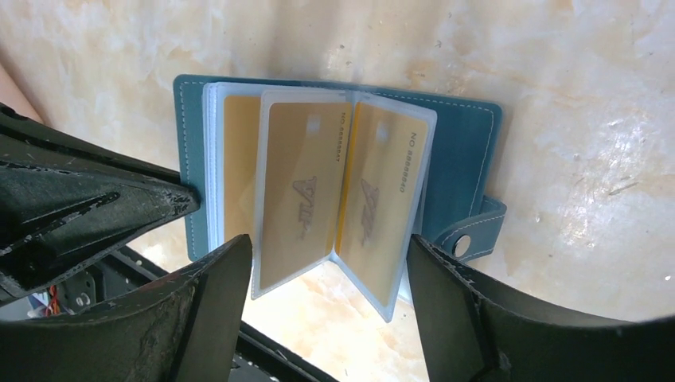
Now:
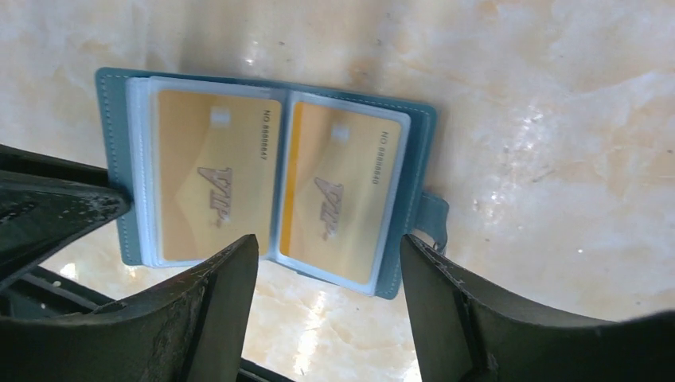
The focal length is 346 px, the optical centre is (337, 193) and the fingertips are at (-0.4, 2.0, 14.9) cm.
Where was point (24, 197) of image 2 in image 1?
[110, 188]
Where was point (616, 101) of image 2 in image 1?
out of view
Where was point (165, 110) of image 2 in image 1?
[230, 115]
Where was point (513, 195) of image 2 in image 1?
[583, 208]
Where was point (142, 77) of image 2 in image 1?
[213, 83]
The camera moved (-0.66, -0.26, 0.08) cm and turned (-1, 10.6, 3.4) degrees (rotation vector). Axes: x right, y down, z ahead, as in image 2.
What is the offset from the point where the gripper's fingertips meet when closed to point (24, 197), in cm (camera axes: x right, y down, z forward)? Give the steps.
Same point in image 1: (110, 188)
Lens distortion: small, but the parallax is too slight for a reliable depth
Depth ≈ 13.7 cm
Right of the camera ≈ -12.6 cm
Down from the camera ≈ 0.2 cm
From the fingertips = (right, down, depth) − fingertips = (-12.6, 0.2, 13.7) − (-0.4, 2.0, 14.9) = (-12.2, -1.8, -1.2) cm
Between the fingers? no
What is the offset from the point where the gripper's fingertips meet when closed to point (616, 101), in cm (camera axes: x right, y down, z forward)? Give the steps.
Same point in image 1: out of view, so can't triangulate
Depth ≈ 14.2 cm
Right of the camera ≈ 11.6 cm
Down from the camera ≈ -3.8 cm
From the fingertips = (right, down, depth) − fingertips = (11.6, -3.8, 14.2) − (-0.4, 2.0, 14.9) = (12.0, -5.8, -0.7) cm
Between the fingers? no
